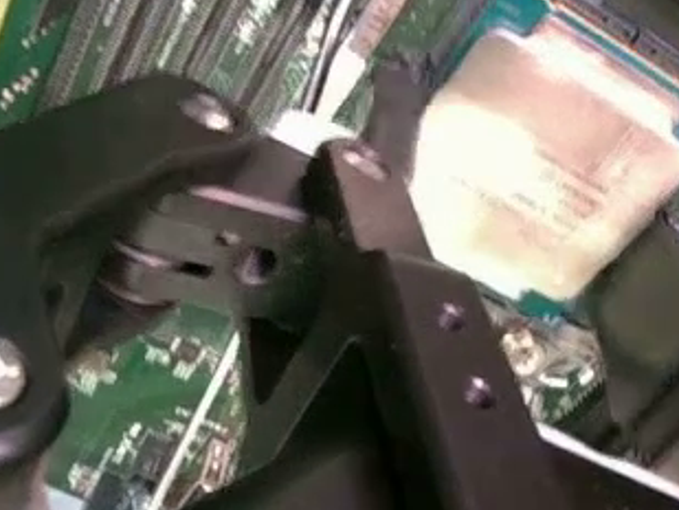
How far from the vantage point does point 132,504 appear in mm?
225

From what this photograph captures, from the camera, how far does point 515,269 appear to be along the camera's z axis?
0.510 ft

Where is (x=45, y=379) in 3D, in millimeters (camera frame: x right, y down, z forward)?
(-21, 9, 67)

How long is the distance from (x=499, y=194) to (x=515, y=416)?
2.98 inches

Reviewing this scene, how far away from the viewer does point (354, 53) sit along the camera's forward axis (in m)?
0.143

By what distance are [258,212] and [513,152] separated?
54 millimetres

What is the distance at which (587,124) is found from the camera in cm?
13.7

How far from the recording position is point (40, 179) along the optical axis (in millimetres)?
85

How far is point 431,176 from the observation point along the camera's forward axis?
0.147 metres

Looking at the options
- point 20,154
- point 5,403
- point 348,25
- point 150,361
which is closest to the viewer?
point 5,403

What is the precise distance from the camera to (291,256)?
0.108 metres

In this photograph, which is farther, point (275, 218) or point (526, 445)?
point (275, 218)

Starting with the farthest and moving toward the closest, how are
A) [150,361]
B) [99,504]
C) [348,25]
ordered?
[99,504] > [150,361] > [348,25]

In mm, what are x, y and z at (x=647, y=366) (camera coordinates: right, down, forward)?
(46, 17, 125)

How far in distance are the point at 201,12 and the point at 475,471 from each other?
0.097 metres

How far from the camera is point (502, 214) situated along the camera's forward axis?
5.87 inches

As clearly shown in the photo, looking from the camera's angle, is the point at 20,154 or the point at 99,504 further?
the point at 99,504

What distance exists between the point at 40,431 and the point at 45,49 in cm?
9.0

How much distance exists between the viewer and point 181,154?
0.098 m

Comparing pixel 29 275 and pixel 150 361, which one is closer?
pixel 29 275

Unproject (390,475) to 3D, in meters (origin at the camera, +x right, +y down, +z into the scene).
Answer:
(0.004, 0.019, 0.074)

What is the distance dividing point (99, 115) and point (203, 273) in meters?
0.023
